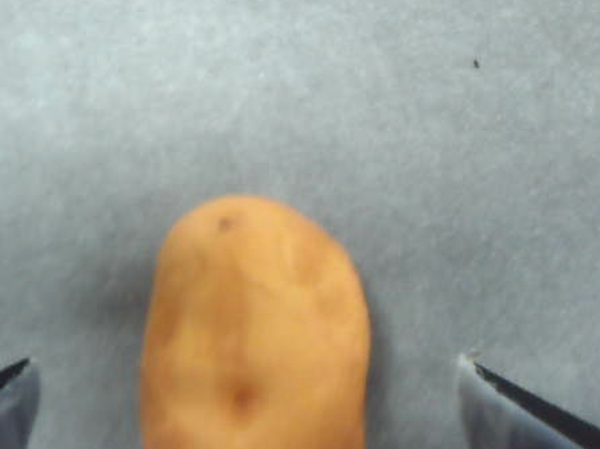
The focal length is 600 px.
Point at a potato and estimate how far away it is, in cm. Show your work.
Location: (257, 347)
Opposite edges: (141, 368), (364, 380)
Size in pixels = sqrt((364 - 141)^2 + (380 - 368)^2) = 223 px
Actual size: about 5.5 cm
Depth = focal length * actual size / size in pixels = 600 * 5.5 / 223 = 14.8 cm
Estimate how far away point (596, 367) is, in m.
0.195
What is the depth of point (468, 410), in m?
0.130
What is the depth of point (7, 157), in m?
0.218
